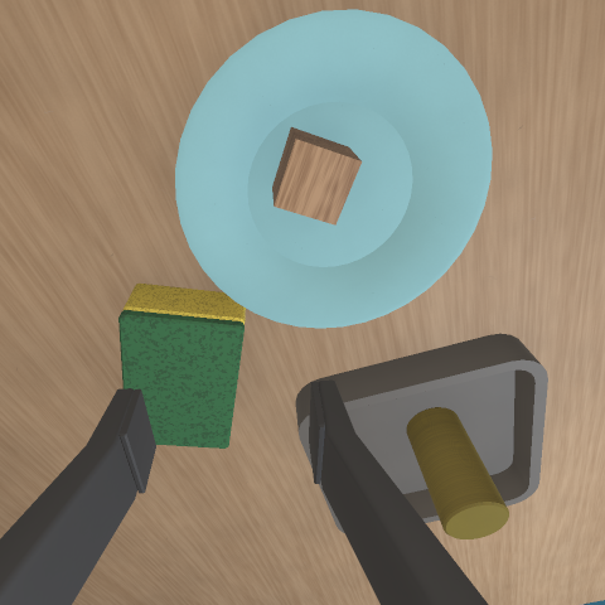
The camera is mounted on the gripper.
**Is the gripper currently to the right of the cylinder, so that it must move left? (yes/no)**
No

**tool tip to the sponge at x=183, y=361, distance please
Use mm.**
114 mm

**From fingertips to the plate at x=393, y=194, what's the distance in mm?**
144 mm

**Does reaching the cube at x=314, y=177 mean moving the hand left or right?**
Right

